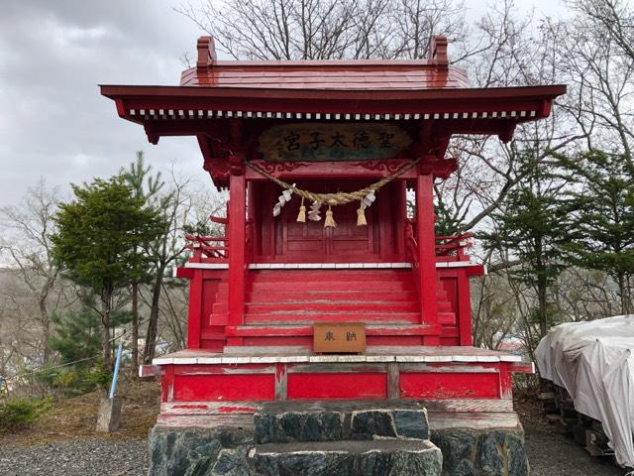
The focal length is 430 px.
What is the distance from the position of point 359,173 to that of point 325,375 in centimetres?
281

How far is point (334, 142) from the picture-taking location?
20.2 feet

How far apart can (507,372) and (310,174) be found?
11.5 ft

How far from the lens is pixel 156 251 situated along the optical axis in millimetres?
13695

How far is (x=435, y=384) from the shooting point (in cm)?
489

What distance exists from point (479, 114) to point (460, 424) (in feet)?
12.2

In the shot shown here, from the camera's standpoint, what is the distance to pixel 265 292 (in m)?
6.45

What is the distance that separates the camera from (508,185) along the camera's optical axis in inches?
557

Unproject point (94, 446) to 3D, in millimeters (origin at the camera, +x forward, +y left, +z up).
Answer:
(7188, 3712, -3481)

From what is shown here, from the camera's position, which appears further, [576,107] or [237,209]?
[576,107]

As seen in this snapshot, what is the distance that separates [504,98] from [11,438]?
31.7 ft

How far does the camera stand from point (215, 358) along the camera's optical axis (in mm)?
4863

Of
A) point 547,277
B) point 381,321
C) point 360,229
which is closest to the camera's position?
point 381,321

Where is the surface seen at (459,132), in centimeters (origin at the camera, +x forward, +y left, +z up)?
(596, -197, 146)

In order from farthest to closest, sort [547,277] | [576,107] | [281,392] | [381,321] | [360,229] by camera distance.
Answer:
[576,107]
[547,277]
[360,229]
[381,321]
[281,392]

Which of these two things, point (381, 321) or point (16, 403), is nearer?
point (381, 321)

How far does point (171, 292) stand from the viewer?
20234 millimetres

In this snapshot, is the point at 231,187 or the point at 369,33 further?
the point at 369,33

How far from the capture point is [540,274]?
35.2 ft

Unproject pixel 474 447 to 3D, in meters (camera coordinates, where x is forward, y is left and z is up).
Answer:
(4.68, -1.71, -2.28)

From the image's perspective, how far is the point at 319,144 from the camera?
20.3ft

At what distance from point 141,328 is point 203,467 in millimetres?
23064

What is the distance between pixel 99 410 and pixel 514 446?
7407 mm
